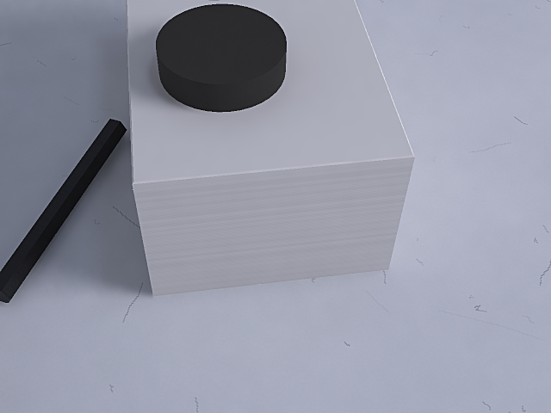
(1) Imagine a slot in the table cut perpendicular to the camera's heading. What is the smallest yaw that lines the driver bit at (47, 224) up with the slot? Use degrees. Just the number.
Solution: 71
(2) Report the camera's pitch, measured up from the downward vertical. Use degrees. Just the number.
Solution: 41
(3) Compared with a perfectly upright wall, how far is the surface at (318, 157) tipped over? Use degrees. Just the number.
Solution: 90
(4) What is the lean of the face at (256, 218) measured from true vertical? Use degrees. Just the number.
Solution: 0
